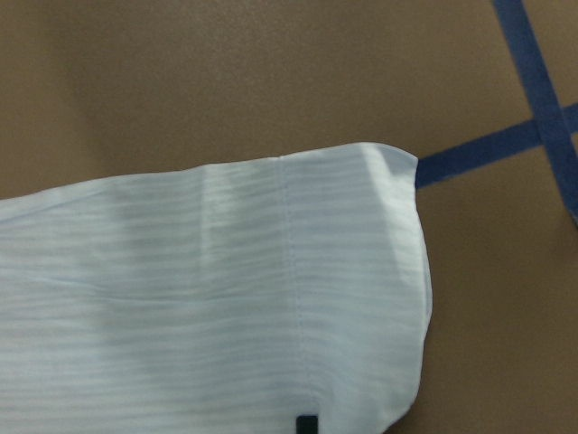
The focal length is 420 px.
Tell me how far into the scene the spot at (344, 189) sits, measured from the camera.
15.2cm.
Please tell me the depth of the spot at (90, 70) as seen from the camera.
15.8cm.
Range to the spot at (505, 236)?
15.2cm.
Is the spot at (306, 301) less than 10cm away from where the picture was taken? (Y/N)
N.
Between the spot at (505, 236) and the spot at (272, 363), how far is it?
9.7cm.
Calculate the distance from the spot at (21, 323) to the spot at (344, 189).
13.2cm.
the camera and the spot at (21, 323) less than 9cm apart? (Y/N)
N.
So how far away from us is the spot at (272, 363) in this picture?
15.4cm.
